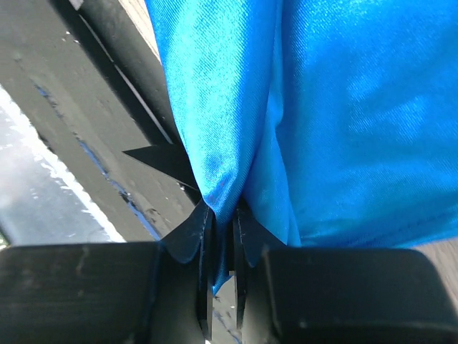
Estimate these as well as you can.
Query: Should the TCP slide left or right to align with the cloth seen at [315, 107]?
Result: right
